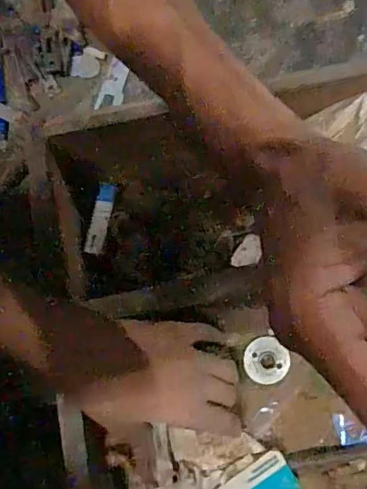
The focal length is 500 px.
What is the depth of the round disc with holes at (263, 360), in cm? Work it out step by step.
Edges: (266, 335), (266, 386)
True size ≈ 4.7 cm
Size in the image = 386 − 335 = 51 px
Depth = focal length × true size / size in the image = 500 × 4.7 / 51 = 46.1 cm
